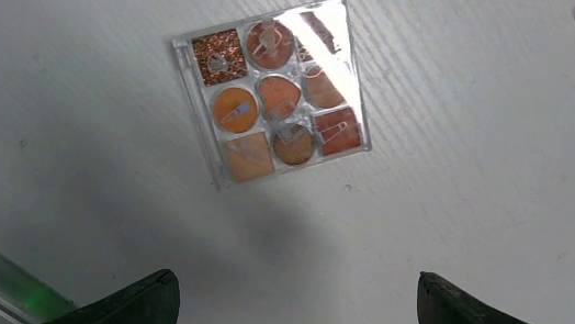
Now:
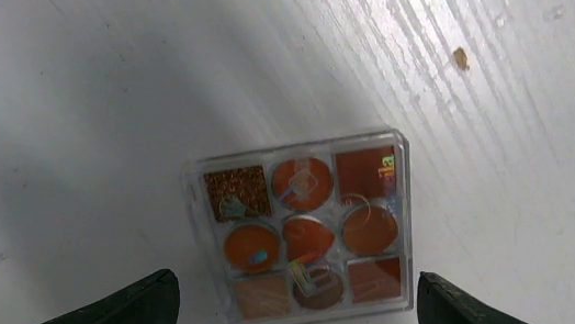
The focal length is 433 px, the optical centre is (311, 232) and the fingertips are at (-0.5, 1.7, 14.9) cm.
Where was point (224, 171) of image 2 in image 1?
[207, 36]
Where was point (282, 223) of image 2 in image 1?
[258, 81]
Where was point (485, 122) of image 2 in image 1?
out of view
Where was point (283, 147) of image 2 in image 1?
[253, 17]
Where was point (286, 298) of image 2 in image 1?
[268, 154]
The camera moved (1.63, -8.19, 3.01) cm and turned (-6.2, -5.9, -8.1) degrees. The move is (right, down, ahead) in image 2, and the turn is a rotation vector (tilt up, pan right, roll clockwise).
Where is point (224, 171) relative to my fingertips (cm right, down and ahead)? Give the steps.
Match in image 1: (207, 36)
Lens distortion: small
With the camera's turn undone = (207, 36) rotated by (6.2, 5.9, 8.1) degrees = (281, -30)
Disparity in y = -30 − 171 = -201 px
Pixels from centre = -30 − 232 = -262 px
Depth = (focal length × move down − pixels from centre × move ahead) ÷ disparity = (433 × (-8.19) − (-262) × 3.01) ÷ (-201) = (-3546.27 − (-788.62)) ÷ (-201) = -2757.65 ÷ (-201) = 13.7 cm
Right of the camera = (x − centre x) × depth ÷ focal length = (224 − 311) × 13.7 ÷ 433 = -2.8 cm
Down from the camera = (y − centre y) × depth ÷ focal length = (171 − 232) × 13.7 ÷ 433 = -1.9 cm
Offset = (right, down, depth) − fingertips = (-2.8, -1.9, 13.7) − (-0.5, 1.7, 14.9) = (-2.3, -3.6, -1.2) cm
Is that point where the fingertips would close? no
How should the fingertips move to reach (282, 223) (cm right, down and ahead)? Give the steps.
Match in image 1: (258, 81)
Lens distortion: small
With the camera's turn undone = (258, 81) rotated by (6.2, 5.9, 8.1) degrees = (327, 24)
Disparity in y = 24 − 223 = -199 px
Pixels from centre = 24 − 232 = -208 px
Depth = (focal length × move down − pixels from centre × move ahead) ÷ disparity = (433 × (-8.19) − (-208) × 3.01) ÷ (-199) = (-3546.27 − (-626.08)) ÷ (-199) = -2920.19 ÷ (-199) = 14.7 cm
Right of the camera = (x − centre x) × depth ÷ focal length = (282 − 311) × 14.7 ÷ 433 = -1.0 cm
Down from the camera = (y − centre y) × depth ÷ focal length = (223 − 232) × 14.7 ÷ 433 = -0.3 cm
Offset = (right, down, depth) − fingertips = (-1.0, -0.3, 14.7) − (-0.5, 1.7, 14.9) = (-0.5, -2.0, -0.2) cm
Is that point where the fingertips would close? maybe
